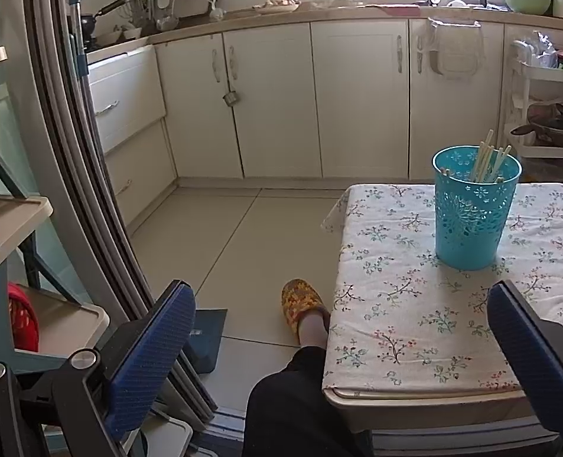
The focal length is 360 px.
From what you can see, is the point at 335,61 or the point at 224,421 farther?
the point at 335,61

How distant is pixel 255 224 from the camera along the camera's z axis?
1.454 m

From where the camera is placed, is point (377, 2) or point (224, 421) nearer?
point (224, 421)

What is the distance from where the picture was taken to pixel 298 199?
156.6 centimetres

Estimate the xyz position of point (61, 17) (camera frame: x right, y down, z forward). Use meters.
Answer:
(-0.292, -0.246, 0.340)

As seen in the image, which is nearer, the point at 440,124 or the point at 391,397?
the point at 391,397

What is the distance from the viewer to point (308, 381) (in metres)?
0.435

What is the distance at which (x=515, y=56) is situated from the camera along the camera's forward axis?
936 millimetres

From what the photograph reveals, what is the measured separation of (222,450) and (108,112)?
1.144 m

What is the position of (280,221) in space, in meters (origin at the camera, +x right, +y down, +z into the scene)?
(-0.005, -0.028, 1.445)

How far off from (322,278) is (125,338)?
108.0cm

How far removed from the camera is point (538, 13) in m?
0.938

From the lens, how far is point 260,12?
4.359 feet

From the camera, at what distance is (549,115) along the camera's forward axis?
1.000 metres

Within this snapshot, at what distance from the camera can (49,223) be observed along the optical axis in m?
0.483

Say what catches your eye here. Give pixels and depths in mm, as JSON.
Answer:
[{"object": "floral cloth", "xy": [471, 318], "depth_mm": 417}, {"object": "teal perforated holder", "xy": [474, 211], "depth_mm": 428}, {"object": "trolley", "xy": [557, 110], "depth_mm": 951}]

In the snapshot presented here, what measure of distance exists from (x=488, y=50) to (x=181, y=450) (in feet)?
4.987

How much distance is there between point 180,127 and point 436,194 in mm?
1369
